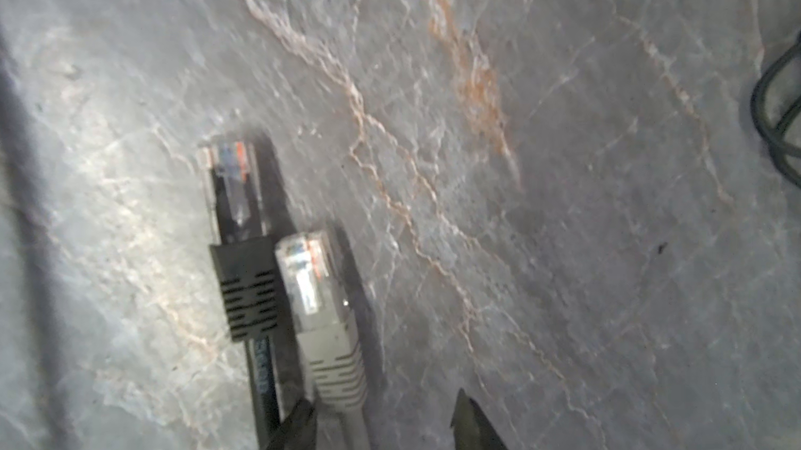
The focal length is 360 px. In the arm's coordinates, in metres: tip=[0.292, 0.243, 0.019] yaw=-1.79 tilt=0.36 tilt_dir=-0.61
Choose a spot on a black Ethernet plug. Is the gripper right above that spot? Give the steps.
Black Ethernet plug: at (238, 217)
Spot straight below the gripper: (376, 399)
Offset right in the image: about -0.031 m
Offset up in the image: about 0.052 m
Image right, in the arm's axes = (cos(yaw), sin(yaw)) = (cos(-1.79), sin(-1.79)) = (-0.217, -0.976)
Image up, in the arm's axes = (-sin(yaw), cos(yaw)) = (0.976, -0.217)
Move = offset right * image right + offset up * image up = -0.031 * (-0.217, -0.976) + 0.052 * (0.976, -0.217) = (0.057, 0.019) m
Target = tip + move = (0.292, 0.243) + (0.057, 0.019) = (0.349, 0.262) m
Distance to move = sqrt(0.057^2 + 0.019^2) = 0.060 m
Lined up (within 0.02 m)? 0.060 >= 0.02, so no
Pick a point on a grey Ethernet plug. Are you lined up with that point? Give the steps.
Grey Ethernet plug: at (315, 295)
Spot straight below the gripper: (376, 399)
Offset right in the image: about -0.016 m
Offset up in the image: about 0.033 m
Image right, in the arm's axes = (cos(yaw), sin(yaw)) = (cos(-1.79), sin(-1.79)) = (-0.217, -0.976)
Image up, in the arm's axes = (-sin(yaw), cos(yaw)) = (0.976, -0.217)
Move = offset right * image right + offset up * image up = -0.016 * (-0.217, -0.976) + 0.033 * (0.976, -0.217) = (0.036, 0.008) m
Target = tip + move = (0.292, 0.243) + (0.036, 0.008) = (0.328, 0.251) m
Distance to move = sqrt(0.036^2 + 0.008^2) = 0.037 m
Lined up (within 0.02 m)? 0.037 >= 0.02, so no
